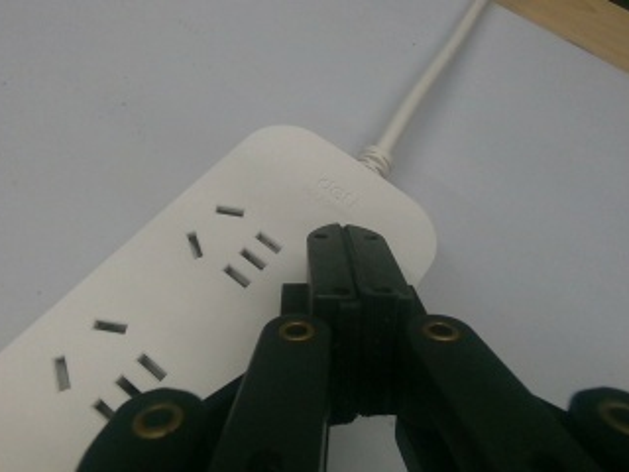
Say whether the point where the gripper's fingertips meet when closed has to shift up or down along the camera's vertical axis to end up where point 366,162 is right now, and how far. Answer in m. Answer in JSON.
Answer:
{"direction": "up", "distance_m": 0.034}

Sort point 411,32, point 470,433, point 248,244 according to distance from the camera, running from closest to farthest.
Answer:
point 470,433 → point 248,244 → point 411,32

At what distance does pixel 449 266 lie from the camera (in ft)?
0.515

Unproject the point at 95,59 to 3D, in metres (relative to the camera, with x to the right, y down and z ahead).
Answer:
(-0.093, -0.074, 0.175)

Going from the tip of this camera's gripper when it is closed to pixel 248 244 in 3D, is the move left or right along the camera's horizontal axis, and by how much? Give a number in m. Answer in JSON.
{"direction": "left", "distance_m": 0.021}

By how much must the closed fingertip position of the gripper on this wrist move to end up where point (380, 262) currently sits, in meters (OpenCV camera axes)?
(0.010, -0.003, -0.026)

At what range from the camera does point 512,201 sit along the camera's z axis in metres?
0.175

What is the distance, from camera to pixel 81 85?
16.7 cm

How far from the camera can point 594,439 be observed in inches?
2.16

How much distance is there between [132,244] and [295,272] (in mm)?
43

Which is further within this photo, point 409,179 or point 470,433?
point 409,179

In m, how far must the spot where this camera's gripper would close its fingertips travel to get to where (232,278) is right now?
0.025

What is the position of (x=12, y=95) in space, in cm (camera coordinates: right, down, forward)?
(-11.8, -5.5, 16.0)

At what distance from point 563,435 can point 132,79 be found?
7.20 inches

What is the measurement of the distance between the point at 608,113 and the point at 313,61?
143 mm

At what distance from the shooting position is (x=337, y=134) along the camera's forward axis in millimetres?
175

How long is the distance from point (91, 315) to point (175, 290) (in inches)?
0.80

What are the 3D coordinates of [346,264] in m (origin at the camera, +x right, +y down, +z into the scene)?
(0.006, 0.006, 0.087)

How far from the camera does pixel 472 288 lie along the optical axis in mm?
154

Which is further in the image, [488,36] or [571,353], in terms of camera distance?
[488,36]

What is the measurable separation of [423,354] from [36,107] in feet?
0.556

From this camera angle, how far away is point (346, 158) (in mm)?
133

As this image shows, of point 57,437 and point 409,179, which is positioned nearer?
point 57,437

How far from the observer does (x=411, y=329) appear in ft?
0.242

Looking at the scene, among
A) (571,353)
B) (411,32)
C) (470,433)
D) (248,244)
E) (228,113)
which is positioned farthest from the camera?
(411,32)

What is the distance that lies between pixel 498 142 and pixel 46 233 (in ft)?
0.594

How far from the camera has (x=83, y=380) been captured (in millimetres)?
93
